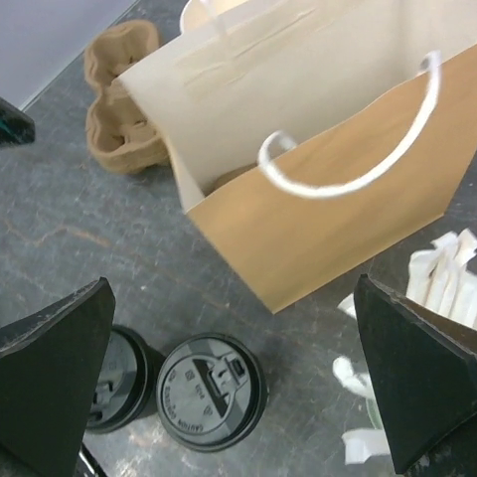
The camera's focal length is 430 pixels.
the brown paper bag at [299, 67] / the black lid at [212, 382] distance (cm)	24.8
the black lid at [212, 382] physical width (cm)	8.6
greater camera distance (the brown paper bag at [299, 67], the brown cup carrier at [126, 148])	brown cup carrier
